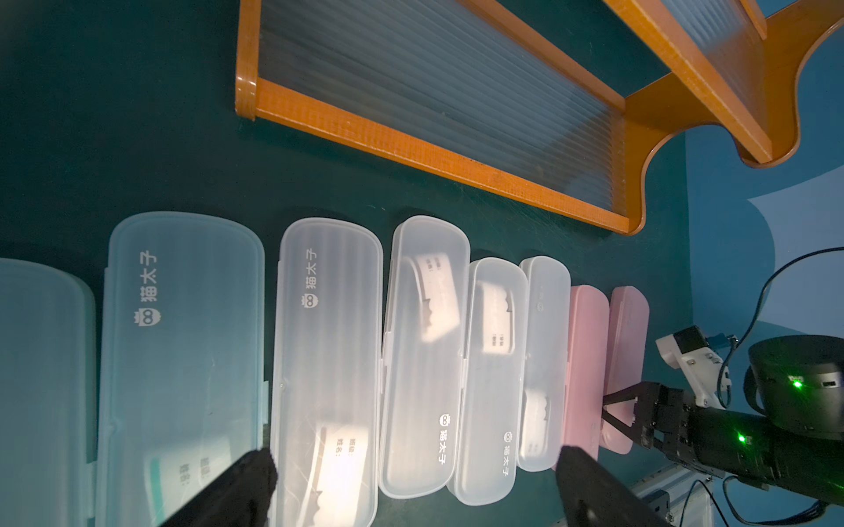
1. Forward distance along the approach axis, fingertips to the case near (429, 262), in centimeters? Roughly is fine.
17 centimeters.
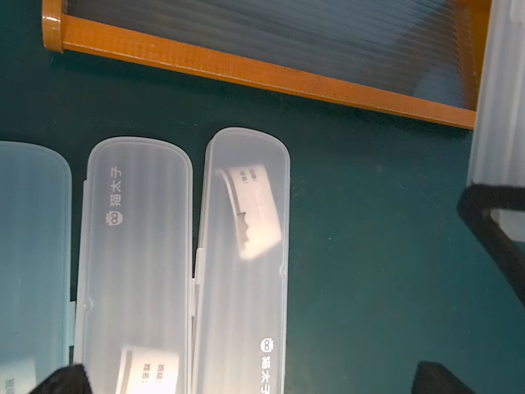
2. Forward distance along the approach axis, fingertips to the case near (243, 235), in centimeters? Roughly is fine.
15 centimeters.
